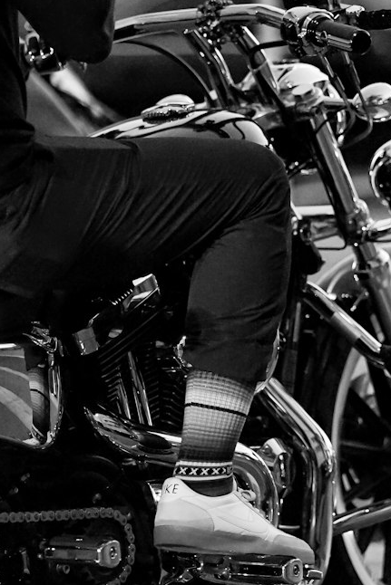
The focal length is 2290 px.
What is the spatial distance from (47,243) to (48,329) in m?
0.22

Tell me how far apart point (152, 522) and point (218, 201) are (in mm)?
592

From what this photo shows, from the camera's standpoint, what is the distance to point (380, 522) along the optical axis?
4.74 metres

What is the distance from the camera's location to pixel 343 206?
4648 mm

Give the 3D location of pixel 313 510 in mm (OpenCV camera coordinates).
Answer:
(225, 416, 4378)

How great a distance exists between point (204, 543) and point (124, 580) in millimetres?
174

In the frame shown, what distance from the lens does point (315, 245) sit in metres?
4.65

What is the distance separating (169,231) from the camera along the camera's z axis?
3.97 metres

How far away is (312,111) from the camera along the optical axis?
4502 millimetres

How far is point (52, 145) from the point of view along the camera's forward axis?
12.9 ft

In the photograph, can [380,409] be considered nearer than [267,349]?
No

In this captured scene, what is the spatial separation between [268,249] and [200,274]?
0.14m

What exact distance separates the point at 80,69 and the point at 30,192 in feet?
7.54

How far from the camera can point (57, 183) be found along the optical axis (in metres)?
3.87

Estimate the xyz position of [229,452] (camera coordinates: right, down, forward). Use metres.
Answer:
(0.06, 0.29, 4.10)

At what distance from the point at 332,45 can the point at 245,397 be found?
702 millimetres

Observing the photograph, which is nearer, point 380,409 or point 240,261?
point 240,261

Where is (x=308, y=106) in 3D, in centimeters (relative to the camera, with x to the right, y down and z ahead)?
(22, -37, 449)

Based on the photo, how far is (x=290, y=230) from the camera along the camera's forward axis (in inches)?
165

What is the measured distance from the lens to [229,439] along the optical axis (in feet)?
13.4
